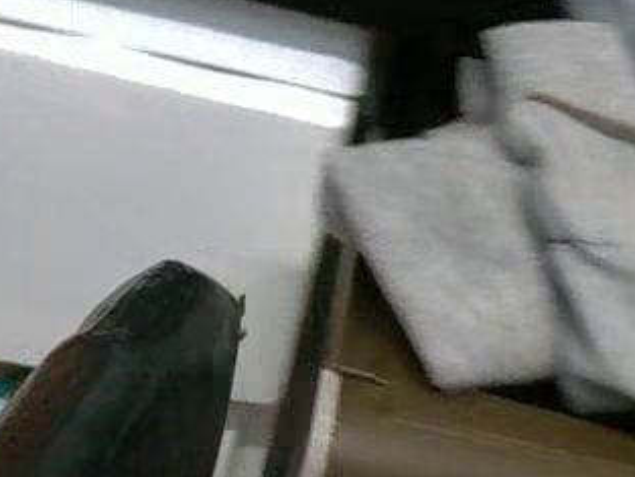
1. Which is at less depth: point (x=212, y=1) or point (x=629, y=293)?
Point (x=629, y=293) is closer.
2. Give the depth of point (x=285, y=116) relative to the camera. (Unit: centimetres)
It's about 31.1 centimetres away.
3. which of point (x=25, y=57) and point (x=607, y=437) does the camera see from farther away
Point (x=25, y=57), I'd say.
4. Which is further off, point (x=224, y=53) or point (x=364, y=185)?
Point (x=224, y=53) lies farther out.
